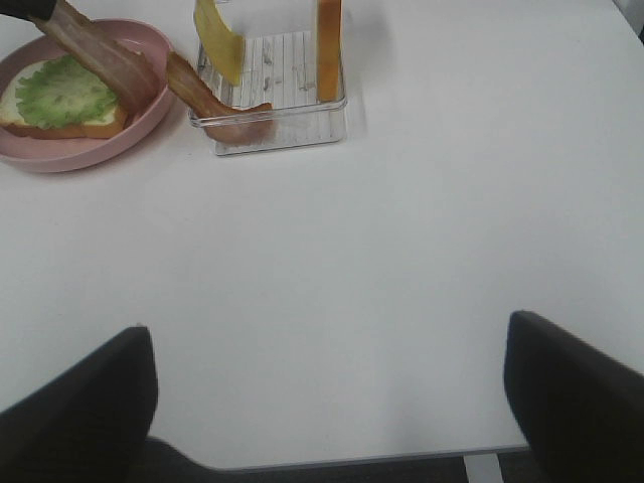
What is the depth value of the surface at <170, 380>? Reply in plain English.
=> The estimated depth of the surface at <170, 380> from the camera is 34.1 cm.
Estimate how far from the lens the surface at <250, 91> is. Reply in plain English.
=> The camera is separated from the surface at <250, 91> by 50.0 cm.
Camera distance of the surface at <411, 423>? Reply in plain English.
=> The surface at <411, 423> appears at a camera distance of 30.7 cm.
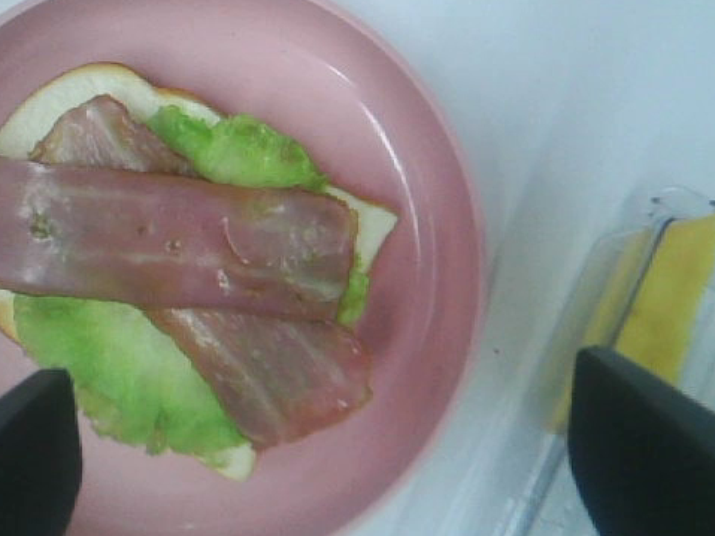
What is the depth value of the surface at <333, 333>? Reply in plain English.
=> The estimated depth of the surface at <333, 333> from the camera is 24.9 cm.
Estimate how far from the lens the surface at <47, 388> is. Reply in plain English.
=> The camera is separated from the surface at <47, 388> by 10.5 cm.
Camera distance of the surface at <339, 129>? Reply in plain English.
=> The surface at <339, 129> appears at a camera distance of 27.5 cm.
